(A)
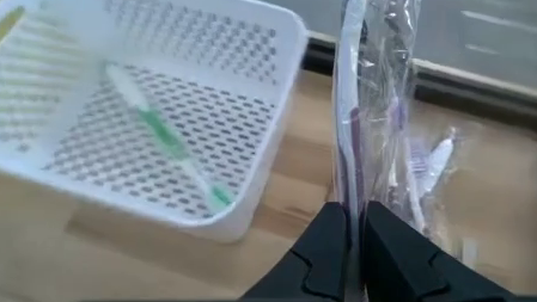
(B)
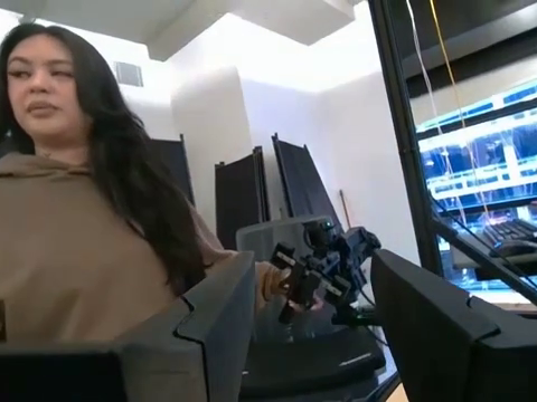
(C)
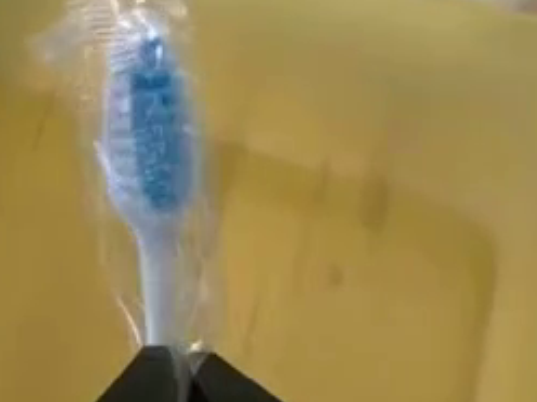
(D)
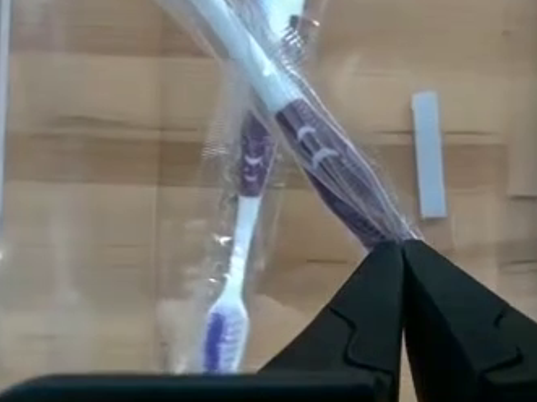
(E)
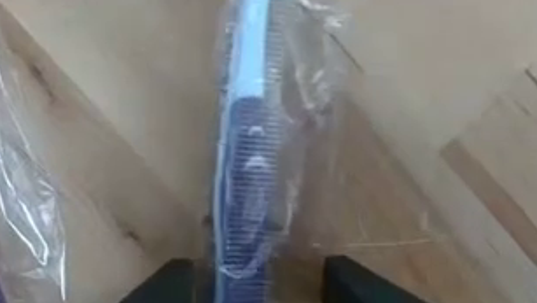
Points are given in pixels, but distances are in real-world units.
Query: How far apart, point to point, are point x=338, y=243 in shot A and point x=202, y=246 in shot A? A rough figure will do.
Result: 0.21 m
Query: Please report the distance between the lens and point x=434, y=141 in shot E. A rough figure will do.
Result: 0.11 m
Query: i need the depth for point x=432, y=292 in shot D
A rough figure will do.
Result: 0.08 m
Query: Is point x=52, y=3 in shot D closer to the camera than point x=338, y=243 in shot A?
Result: no
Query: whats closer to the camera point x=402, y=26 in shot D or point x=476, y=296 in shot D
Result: point x=476, y=296 in shot D
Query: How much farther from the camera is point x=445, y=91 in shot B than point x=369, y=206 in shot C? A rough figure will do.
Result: 3.29 m
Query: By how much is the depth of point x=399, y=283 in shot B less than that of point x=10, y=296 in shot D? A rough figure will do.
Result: 0.11 m
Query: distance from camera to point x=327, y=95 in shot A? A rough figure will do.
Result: 0.32 m
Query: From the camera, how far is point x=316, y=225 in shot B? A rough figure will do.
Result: 0.87 m
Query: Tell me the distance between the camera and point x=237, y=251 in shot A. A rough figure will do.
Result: 0.27 m
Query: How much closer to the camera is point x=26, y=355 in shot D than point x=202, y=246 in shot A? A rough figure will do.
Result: 0.08 m
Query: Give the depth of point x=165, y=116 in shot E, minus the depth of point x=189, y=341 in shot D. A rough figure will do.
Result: -0.09 m
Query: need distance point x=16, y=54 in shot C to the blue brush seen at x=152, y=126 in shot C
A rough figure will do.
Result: 0.11 m
